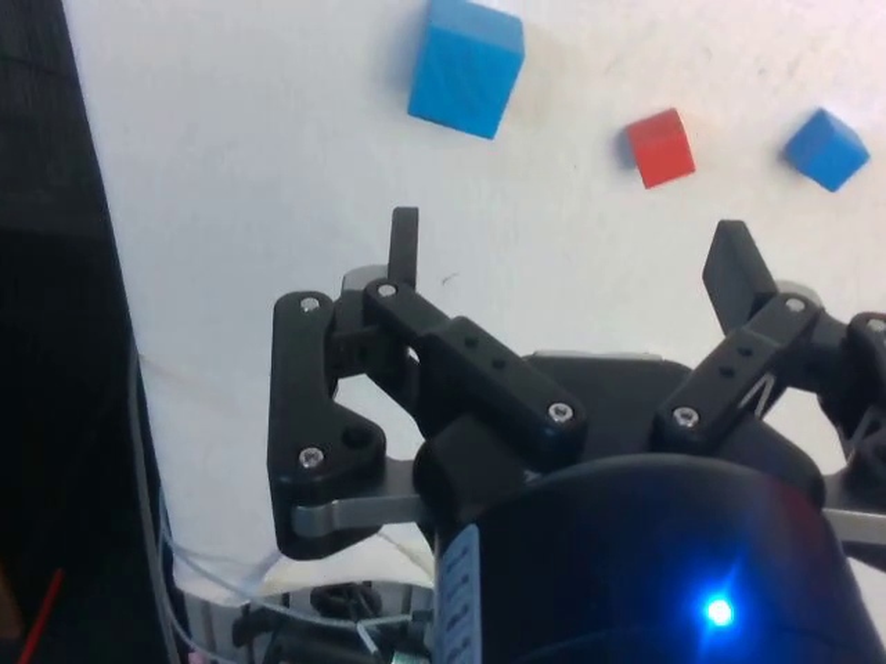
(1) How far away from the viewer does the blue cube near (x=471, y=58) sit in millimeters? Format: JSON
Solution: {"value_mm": 423}
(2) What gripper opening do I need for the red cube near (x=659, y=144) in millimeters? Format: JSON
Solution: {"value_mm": 30}
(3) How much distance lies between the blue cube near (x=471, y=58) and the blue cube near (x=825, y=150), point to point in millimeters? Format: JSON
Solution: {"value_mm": 207}
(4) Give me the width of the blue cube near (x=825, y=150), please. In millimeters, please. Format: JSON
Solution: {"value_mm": 39}
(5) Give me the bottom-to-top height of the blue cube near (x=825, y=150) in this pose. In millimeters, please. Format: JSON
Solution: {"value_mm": 30}
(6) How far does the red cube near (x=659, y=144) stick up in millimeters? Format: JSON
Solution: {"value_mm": 29}
